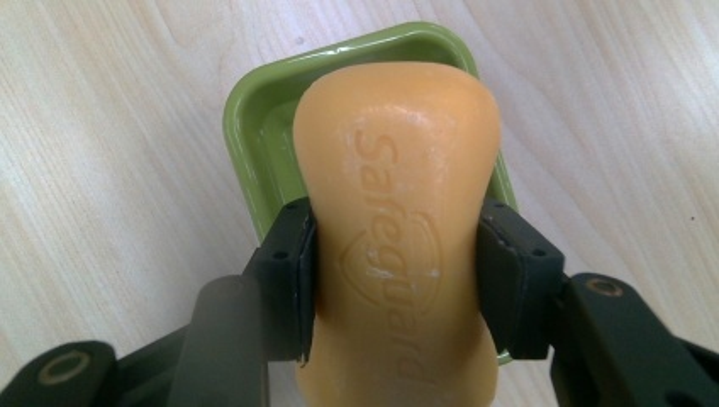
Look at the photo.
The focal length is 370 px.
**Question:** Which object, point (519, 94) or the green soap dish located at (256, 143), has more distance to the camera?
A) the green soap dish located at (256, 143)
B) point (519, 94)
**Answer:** B

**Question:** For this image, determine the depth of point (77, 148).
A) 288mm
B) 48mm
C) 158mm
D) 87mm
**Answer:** C

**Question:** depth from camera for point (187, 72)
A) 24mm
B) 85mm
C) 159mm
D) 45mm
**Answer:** C

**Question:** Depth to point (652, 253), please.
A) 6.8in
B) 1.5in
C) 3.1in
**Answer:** A

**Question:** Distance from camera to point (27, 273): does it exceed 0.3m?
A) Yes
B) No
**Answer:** B

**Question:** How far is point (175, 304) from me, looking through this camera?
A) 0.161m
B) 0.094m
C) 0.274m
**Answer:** A

